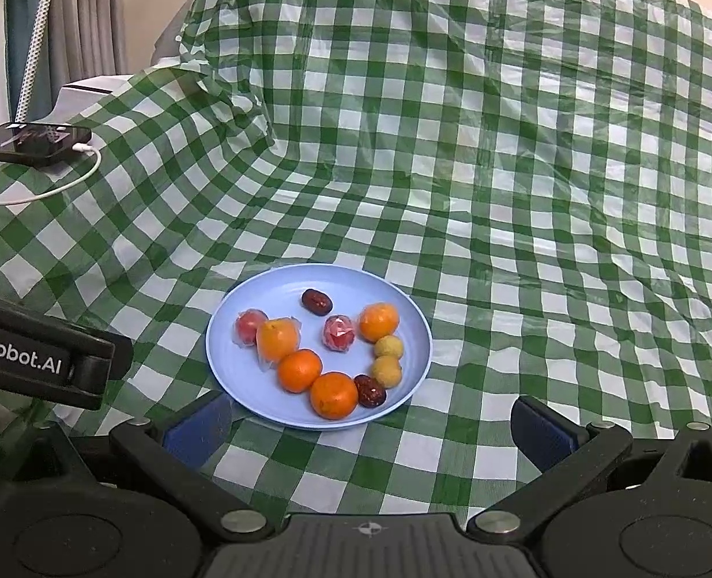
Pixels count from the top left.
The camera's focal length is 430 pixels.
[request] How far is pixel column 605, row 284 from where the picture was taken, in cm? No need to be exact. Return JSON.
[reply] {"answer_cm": 50}
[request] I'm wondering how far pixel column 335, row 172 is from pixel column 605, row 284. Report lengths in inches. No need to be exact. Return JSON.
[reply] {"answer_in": 17}
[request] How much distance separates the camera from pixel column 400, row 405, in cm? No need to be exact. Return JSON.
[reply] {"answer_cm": 35}
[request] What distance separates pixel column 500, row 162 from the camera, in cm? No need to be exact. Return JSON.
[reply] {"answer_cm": 61}
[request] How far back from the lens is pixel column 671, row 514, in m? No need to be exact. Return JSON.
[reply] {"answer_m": 0.05}
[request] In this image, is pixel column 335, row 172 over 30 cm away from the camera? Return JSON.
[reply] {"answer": true}
